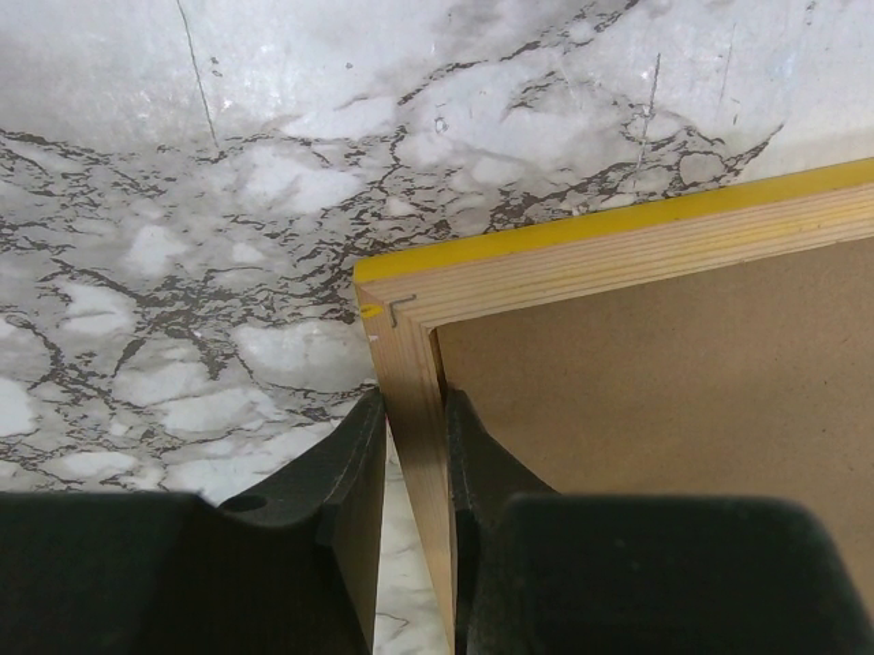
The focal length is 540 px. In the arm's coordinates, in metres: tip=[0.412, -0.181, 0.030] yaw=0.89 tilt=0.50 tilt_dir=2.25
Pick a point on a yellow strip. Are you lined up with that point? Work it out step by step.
Yellow strip: pixel (841, 176)
Going straight down, the gripper lands at: (417, 401)
Offset right in the picture ≈ 0.113 m
Offset up in the picture ≈ 0.059 m
Picture right, in the arm's axes = (cos(yaw), sin(yaw)) = (cos(0.89), sin(0.89)) = (0.629, 0.777)
Picture up, in the arm's axes = (-sin(yaw), cos(yaw)) = (-0.777, 0.629)
Move = offset right * picture right + offset up * picture up = 0.113 * (0.629, 0.777) + 0.059 * (-0.777, 0.629) = (0.025, 0.125) m
Target = tip + move = (0.412, -0.181) + (0.025, 0.125) = (0.437, -0.056) m
Length of the move = sqrt(0.025^2 + 0.125^2) = 0.127 m
Lined up (within 0.02 m)? 0.127 >= 0.02, so no
